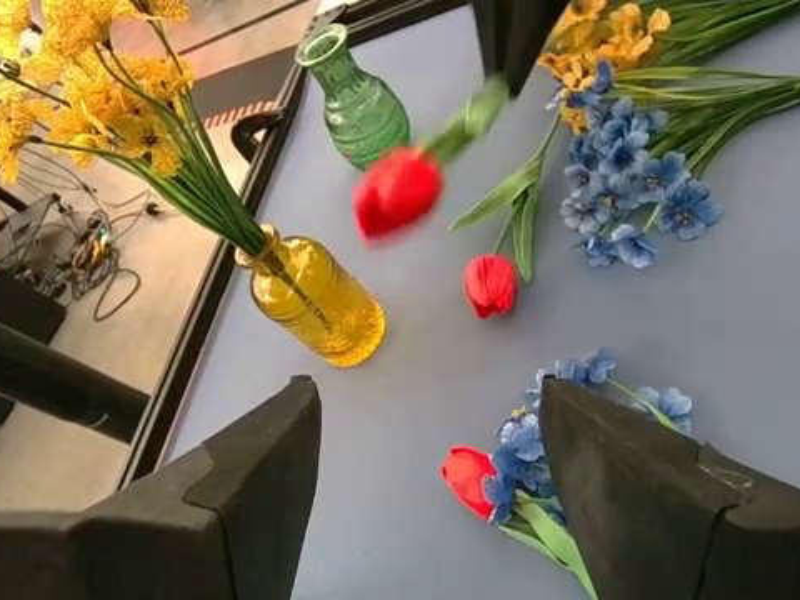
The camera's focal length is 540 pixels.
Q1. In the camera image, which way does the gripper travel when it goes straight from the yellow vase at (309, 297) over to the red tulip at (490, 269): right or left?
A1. right

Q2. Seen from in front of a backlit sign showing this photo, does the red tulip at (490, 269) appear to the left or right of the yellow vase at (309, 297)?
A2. right

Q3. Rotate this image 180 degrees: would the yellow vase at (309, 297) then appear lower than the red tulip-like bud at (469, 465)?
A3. yes

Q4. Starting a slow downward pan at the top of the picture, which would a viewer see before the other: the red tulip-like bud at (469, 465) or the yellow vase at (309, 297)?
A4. the yellow vase

